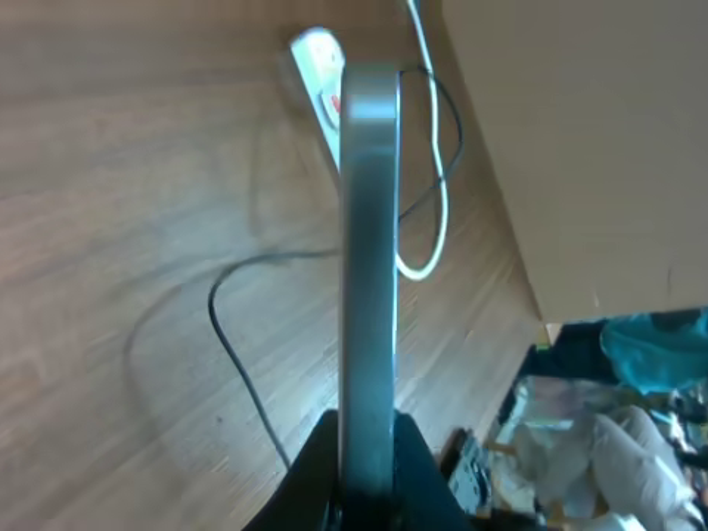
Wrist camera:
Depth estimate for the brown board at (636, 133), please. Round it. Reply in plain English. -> The brown board at (636, 133) lies at roughly 71 cm from the camera.
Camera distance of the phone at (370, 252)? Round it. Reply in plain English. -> The phone at (370, 252) appears at a camera distance of 7 cm.
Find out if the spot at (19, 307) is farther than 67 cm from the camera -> nope
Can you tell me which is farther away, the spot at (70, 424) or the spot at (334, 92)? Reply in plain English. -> Between the spot at (70, 424) and the spot at (334, 92), the greater distance from the camera belongs to the spot at (334, 92).
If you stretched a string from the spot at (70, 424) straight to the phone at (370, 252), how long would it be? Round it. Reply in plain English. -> The distance from the spot at (70, 424) to the phone at (370, 252) is 31 cm.
